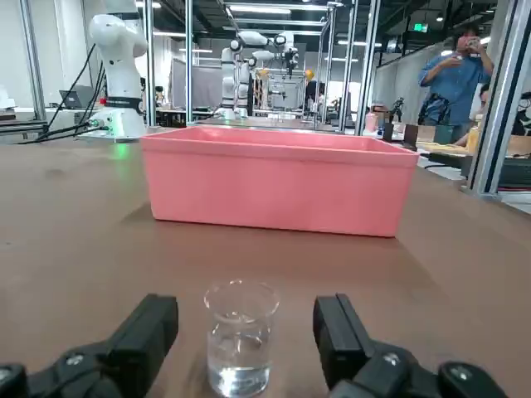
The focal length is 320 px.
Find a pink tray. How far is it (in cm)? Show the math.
Pixel: (286, 180)
Edges: (145, 169), (408, 189)
Apparent span = √((408 − 145)² + (189 − 169)²) = 264 px
True span ≈ 30.1 cm
Distance = focal length × true span ÷ apparent span = 320 × 30.1 ÷ 264 = 36.5 cm
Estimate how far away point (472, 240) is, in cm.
39.2
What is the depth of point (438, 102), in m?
2.486
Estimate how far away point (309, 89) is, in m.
5.081
